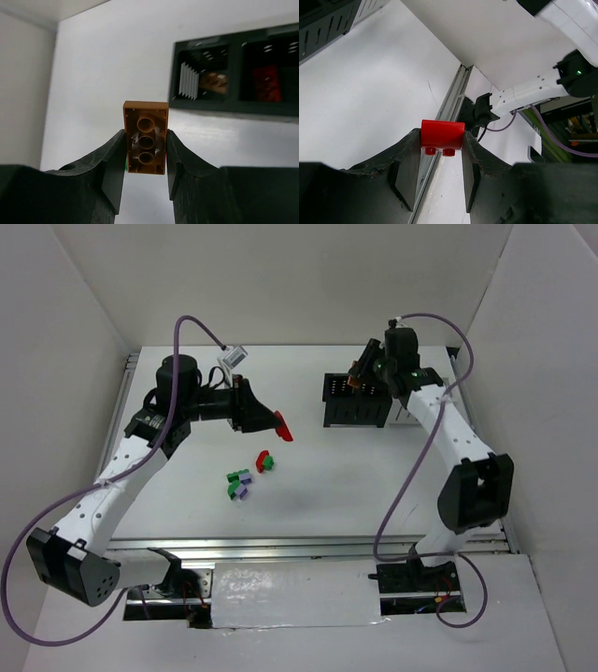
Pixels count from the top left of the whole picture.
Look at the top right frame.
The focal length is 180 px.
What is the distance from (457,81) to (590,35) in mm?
482

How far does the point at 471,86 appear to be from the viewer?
763 mm

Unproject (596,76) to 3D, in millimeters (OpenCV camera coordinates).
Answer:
(295, -75, 362)

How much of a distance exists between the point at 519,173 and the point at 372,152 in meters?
0.445

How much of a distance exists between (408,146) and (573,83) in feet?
1.358

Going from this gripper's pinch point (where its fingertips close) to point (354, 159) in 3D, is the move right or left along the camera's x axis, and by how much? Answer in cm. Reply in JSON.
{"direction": "left", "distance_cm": 20.0}

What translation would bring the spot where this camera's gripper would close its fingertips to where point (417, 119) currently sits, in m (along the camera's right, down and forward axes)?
(-0.085, 0.001, 0.396)

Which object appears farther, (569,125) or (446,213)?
(569,125)

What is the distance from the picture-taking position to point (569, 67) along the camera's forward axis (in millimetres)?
396

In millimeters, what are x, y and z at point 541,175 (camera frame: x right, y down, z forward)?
(16, 11, 32)

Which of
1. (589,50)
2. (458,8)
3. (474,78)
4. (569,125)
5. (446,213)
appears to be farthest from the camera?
(569,125)

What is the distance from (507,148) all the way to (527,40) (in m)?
0.445

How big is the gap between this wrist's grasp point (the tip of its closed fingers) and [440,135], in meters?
0.011

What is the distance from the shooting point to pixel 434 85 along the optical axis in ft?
2.089

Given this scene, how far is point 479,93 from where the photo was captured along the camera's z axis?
784mm

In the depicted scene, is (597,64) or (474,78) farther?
(474,78)

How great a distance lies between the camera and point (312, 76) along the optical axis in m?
0.399

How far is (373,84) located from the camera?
1.602 feet

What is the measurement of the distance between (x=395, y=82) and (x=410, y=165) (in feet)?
1.529

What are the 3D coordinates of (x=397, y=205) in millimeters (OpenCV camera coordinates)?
(-22, 40, 80)

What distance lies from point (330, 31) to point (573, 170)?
0.488 metres

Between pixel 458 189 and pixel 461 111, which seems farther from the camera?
pixel 461 111

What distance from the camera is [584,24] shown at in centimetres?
29.2

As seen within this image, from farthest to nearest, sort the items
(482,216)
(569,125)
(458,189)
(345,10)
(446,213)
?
(569,125) > (458,189) > (446,213) > (345,10) > (482,216)

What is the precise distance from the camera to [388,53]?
555 millimetres

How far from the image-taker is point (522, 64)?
2.472 feet

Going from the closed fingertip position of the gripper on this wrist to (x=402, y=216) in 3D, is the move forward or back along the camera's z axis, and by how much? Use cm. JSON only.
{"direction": "back", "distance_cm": 6.2}
